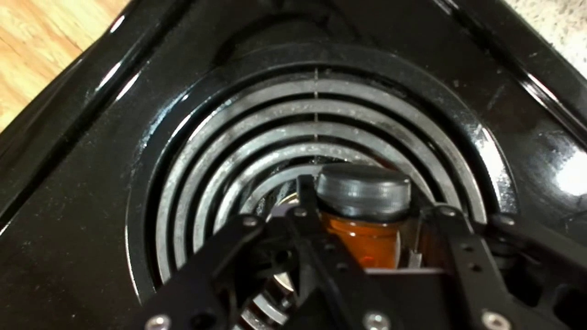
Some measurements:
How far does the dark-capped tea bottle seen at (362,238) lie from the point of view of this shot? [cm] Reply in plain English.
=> From the lens, the dark-capped tea bottle seen at (362,238) is about 14.1 centimeters away.
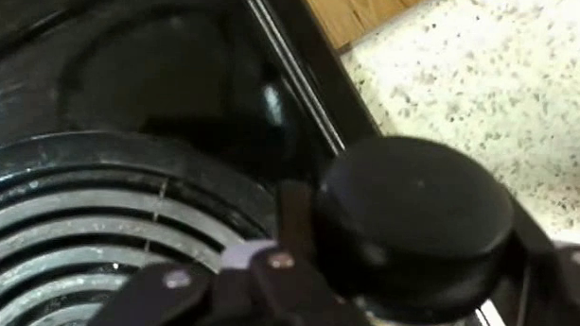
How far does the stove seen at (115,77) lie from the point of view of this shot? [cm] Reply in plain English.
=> From the lens, the stove seen at (115,77) is about 29.3 centimeters away.
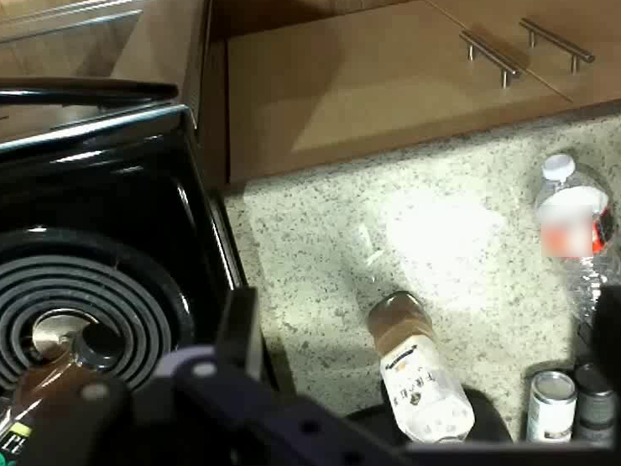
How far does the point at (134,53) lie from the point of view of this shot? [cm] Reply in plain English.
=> From the lens, the point at (134,53) is about 72.3 centimeters away.
